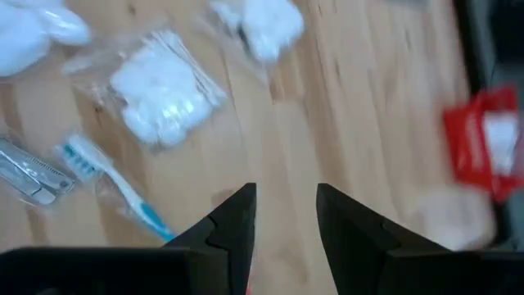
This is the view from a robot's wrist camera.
<question>Question for the scene: gripper goes 6 in ahead in its facing direction — is the silvery sachet at (29, 173) still beyond it? Write 1 for yes and 0 for no.</question>
<answer>0</answer>
<question>Along the tool's pointing axis, how far past the tip is the white-blue toothbrush at (124, 192), in inches? Roughly is fine.</question>
<answer>~3 in</answer>
<question>Lateral offset, tool tip to the silvery sachet at (29, 173), in inches? Roughly is fine.</question>
<answer>7 in to the left</answer>
